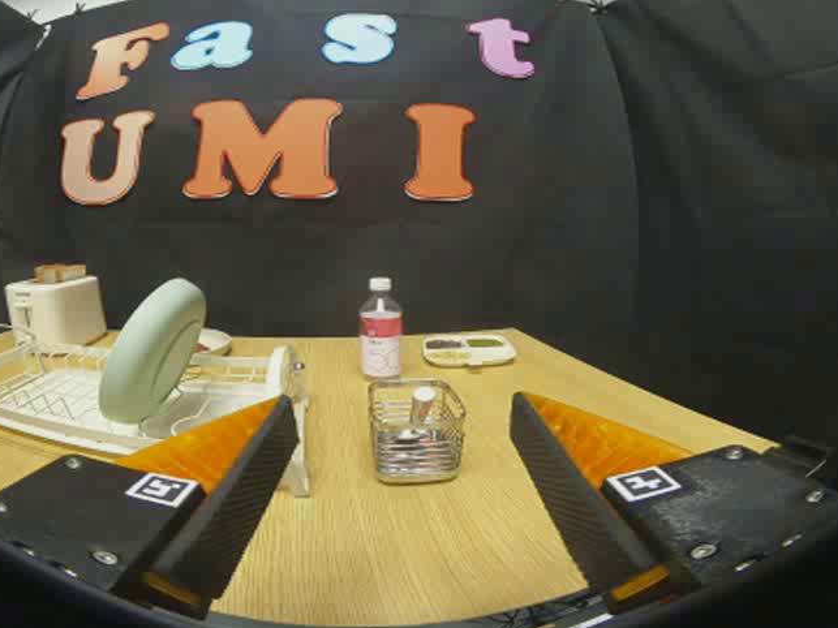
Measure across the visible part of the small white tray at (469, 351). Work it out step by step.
Physical size ≈ 16.7 cm
Edges: (421, 351), (516, 351)
Apparent size = 516 − 421 = 95 px
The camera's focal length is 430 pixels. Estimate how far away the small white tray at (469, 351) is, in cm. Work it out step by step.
Depth = focal length × physical size ÷ apparent size = 430 × 16.7 ÷ 95 = 75.6 cm
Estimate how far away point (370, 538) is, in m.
0.234
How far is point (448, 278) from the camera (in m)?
0.944
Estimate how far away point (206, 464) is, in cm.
9.4
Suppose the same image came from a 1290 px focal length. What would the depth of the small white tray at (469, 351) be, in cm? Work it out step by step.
Depth = focal length × physical size ÷ apparent size = 1290 × 16.7 ÷ 95 = 226.8 cm
